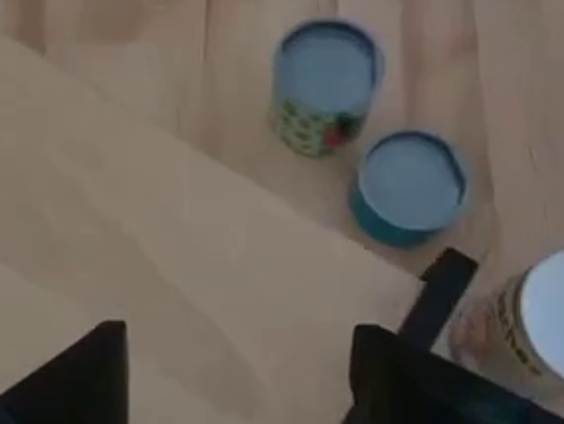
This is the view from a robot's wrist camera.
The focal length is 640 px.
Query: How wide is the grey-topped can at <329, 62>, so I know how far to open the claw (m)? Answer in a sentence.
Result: I'd estimate 0.059 m.
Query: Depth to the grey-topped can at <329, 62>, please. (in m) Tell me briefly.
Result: Maybe 0.375 m.
